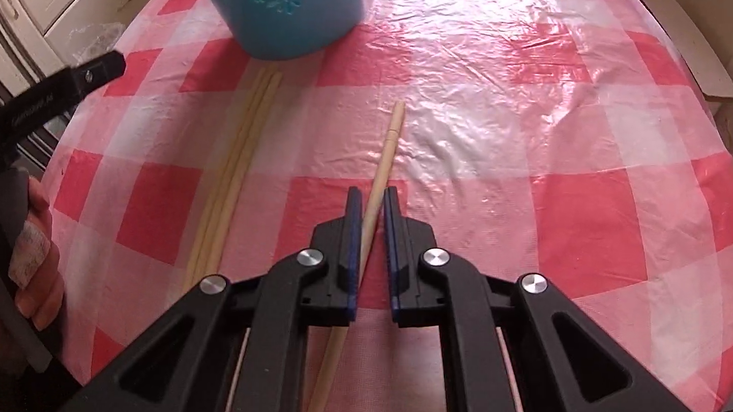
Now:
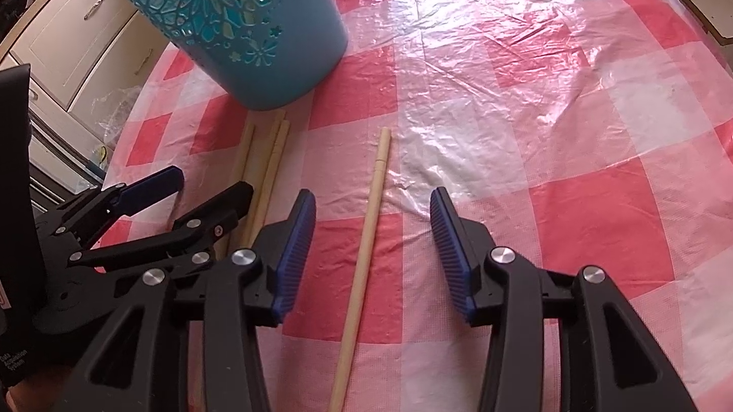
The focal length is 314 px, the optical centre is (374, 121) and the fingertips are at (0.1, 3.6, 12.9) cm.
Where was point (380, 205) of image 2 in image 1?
[390, 171]
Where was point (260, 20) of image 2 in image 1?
out of view
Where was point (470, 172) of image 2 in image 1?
[478, 152]
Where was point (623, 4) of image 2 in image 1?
[627, 38]
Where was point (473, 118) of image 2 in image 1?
[483, 105]
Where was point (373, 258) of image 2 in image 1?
[376, 221]
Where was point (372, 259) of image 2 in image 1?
[375, 222]
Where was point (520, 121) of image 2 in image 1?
[526, 116]
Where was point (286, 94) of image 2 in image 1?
[294, 48]
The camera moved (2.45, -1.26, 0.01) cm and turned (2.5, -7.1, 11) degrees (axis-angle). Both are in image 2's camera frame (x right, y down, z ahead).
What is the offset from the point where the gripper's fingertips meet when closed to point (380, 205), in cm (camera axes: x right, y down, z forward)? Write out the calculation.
Same point in image 1: (390, 171)
Lens distortion: small
Without the rotation = (390, 171) rotated by (-2.5, 7.1, -11) degrees = (440, 178)
Parallax in x = 440 - 380 = 60 px
Pixels from centre = 440 - 374 = 66 px
Depth = (focal length · move right - pixels from centre · move ahead) / parallax = (314 · 2.45 - 66 · 0.01) / 60 = (769.3 - 0.66) / 60 = 768.64 / 60 = 12.8 cm
Right of the camera = (x - centre x) · depth / focal length = (380 - 374) · 12.8 / 314 = 0.2 cm
Down from the camera = (y - centre y) · depth / focal length = (205 - 121) · 12.8 / 314 = 3.4 cm
Offset = (right, down, depth) - fingertips = (0.2, 3.4, 12.8) - (0.1, 3.6, 12.9) = (0.1, -0.2, -0.1) cm
Between the fingers? yes
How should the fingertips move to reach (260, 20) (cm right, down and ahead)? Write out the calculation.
Same point in image 1: out of view, so can't triangulate
Estimated depth ≈ 15.4 cm
Right of the camera ≈ -6.1 cm
Down from the camera ≈ -5.4 cm
Offset = (right, down, depth) - fingertips = (-6.1, -5.4, 15.4) - (0.1, 3.6, 12.9) = (-6.2, -9.0, 2.5) cm
Between the fingers? no
